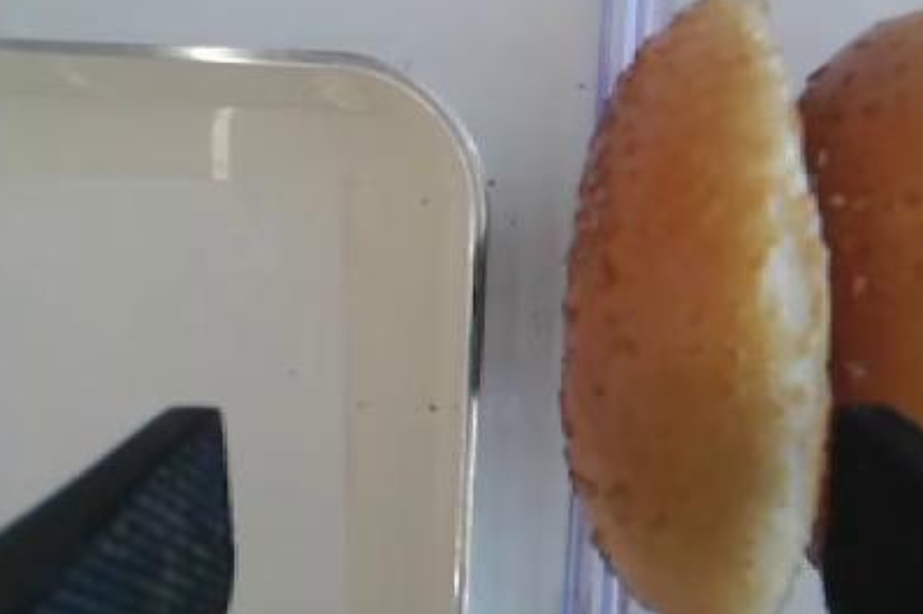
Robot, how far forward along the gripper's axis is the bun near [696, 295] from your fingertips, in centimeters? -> Approx. 1.4 centimeters
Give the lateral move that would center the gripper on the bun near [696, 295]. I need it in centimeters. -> Right 2.0 centimeters
